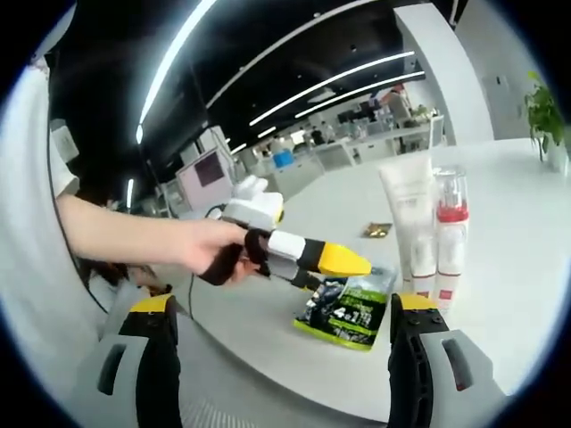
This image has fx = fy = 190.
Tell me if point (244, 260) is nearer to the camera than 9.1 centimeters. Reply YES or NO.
NO
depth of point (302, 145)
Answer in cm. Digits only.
491.5
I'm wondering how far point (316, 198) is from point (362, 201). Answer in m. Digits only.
0.270
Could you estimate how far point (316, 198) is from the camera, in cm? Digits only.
82.3
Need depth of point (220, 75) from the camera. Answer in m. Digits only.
2.535
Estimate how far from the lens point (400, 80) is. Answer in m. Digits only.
3.273
